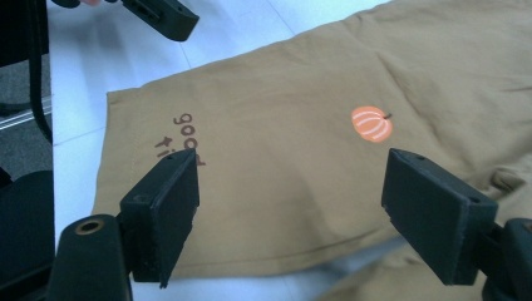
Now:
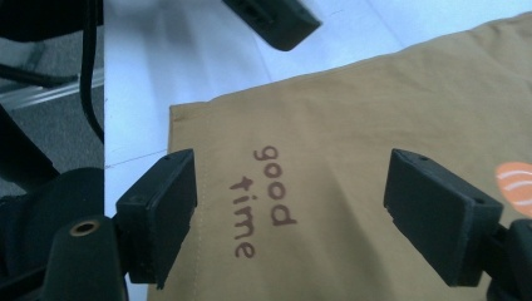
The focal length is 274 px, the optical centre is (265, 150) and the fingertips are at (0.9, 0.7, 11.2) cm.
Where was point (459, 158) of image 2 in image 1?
[328, 109]
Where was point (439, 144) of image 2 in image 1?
[314, 100]
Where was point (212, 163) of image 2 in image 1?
[141, 131]
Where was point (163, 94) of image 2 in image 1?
[99, 85]
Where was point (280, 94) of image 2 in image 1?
[196, 77]
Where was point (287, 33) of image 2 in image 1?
[178, 26]
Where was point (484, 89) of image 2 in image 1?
[348, 60]
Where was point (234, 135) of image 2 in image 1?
[158, 109]
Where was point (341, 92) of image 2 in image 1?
[244, 71]
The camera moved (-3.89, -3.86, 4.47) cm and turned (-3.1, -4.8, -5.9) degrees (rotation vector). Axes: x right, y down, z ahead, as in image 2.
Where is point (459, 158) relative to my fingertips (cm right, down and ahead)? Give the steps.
Same point in image 1: (328, 109)
Lens distortion: small
Corrected for the turn = (328, 109) rotated by (3.1, 4.8, 5.9) degrees = (358, 101)
Shift in x = 358 - 459 = -101 px
Pixels from centre = 358 - 265 = 93 px
Depth = (focal length * move right - pixels from centre * move ahead) / shift = (274 * (-3.89) - 93 * 4.47) / (-101) = (-1065.86 - 415.71) / (-101) = -1481.57 / (-101) = 14.7 cm
Right of the camera = (x - centre x) * depth / focal length = (459 - 265) * 14.7 / 274 = 10.4 cm
Down from the camera = (y - centre y) * depth / focal length = (158 - 150) * 14.7 / 274 = 0.4 cm
From the fingertips = (right, down, depth) - fingertips = (10.4, 0.4, 14.7) - (0.9, 0.7, 11.2) = (9.5, -0.3, 3.5) cm
Between the fingers? no
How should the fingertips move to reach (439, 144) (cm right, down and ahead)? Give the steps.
Same point in image 1: (314, 100)
Lens distortion: small
Corrected for the turn = (314, 100) rotated by (3.1, 4.8, 5.9) degrees = (345, 90)
Shift in x = 345 - 439 = -94 px
Pixels from centre = 345 - 265 = 80 px
Depth = (focal length * move right - pixels from centre * move ahead) / shift = (274 * (-3.89) - 80 * 4.47) / (-94) = (-1065.86 - 357.6) / (-94) = -1423.46 / (-94) = 15.1 cm
Right of the camera ~ 9.7 cm
Down from the camera ~ -0.3 cm
From the fingertips = (right, down, depth) - fingertips = (9.7, -0.3, 15.1) - (0.9, 0.7, 11.2) = (8.8, -1.0, 3.9) cm
Between the fingers? no
